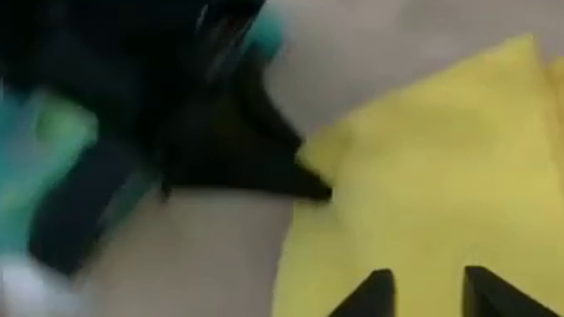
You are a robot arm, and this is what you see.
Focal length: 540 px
Along the camera's viewing axis, the surface at (536, 248) is 18.2 cm out.
Measured from the camera, the surface at (10, 228) is 37.0 cm away.
In camera coordinates, the surface at (185, 53) has a depth of 23.1 cm.
When the surface at (507, 291) and the surface at (35, 288) are compared by distance to the camera, the closer is the surface at (507, 291).
The surface at (549, 124) appears at a camera distance of 20.3 cm.
The distance from the surface at (507, 291) to the surface at (541, 93) is 15.5 cm.
The direct distance between the surface at (536, 248) and the surface at (35, 288) works out to 37.6 cm.
The range from the camera to the surface at (541, 93) is 21.3 cm.
